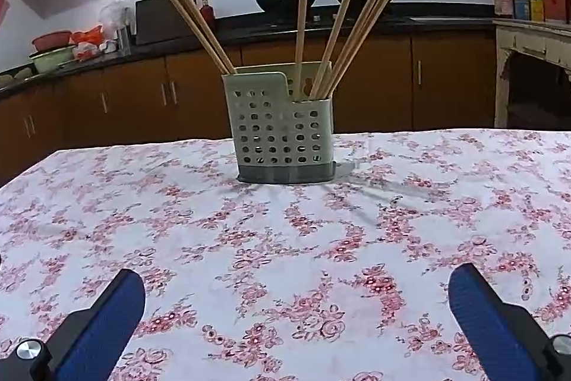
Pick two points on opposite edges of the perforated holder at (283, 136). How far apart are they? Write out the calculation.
Actual size: about 12.9 cm
Edges: (230, 128), (332, 120)
Size in the image = sqrt((332 - 230)^2 + (128 - 120)^2) = 102 px
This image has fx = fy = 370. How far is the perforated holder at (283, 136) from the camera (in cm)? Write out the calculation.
Depth = focal length * actual size / size in the image = 370 * 12.9 / 102 = 46.8 cm
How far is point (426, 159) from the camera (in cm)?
50.5
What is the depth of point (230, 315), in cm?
26.6
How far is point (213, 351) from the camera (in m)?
0.232
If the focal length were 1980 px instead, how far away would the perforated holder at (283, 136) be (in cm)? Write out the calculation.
Depth = focal length * actual size / size in the image = 1980 * 12.9 / 102 = 250.4 cm
